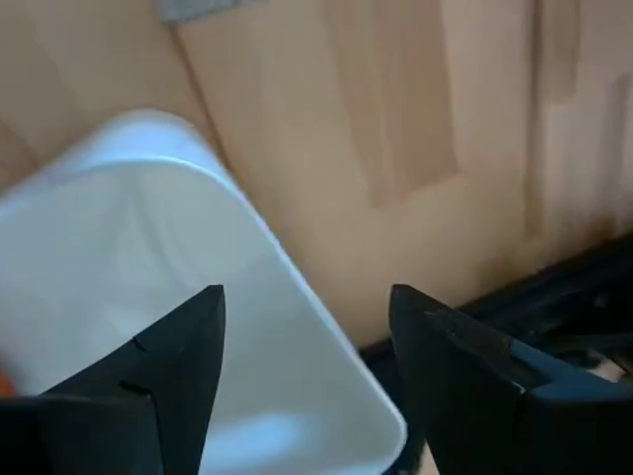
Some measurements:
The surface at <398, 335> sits 105 mm from the camera.
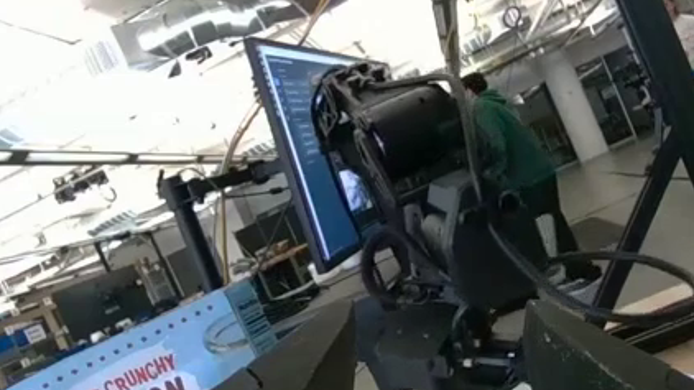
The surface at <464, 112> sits 368 mm from the camera.
